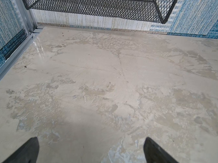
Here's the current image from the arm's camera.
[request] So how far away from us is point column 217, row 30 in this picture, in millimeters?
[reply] 444 millimeters.
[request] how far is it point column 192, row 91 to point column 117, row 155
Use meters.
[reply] 0.198 meters.
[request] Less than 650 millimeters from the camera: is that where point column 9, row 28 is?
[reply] Yes.
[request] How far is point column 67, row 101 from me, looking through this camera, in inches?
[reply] 7.6 inches.
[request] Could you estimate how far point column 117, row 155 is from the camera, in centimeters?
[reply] 15.6 centimeters.
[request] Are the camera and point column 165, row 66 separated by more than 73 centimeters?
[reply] No.
